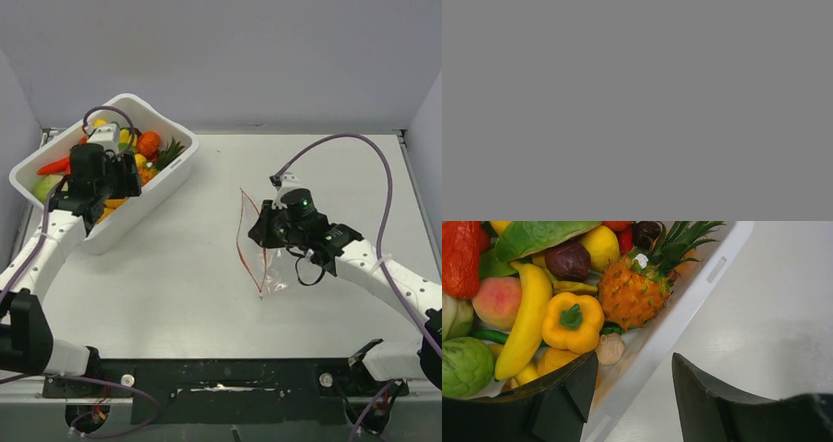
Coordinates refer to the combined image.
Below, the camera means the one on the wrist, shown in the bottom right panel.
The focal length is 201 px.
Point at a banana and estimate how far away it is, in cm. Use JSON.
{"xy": [526, 322], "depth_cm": 23.6}
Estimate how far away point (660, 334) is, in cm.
19.9
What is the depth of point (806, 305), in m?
0.414
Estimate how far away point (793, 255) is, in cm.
42.9
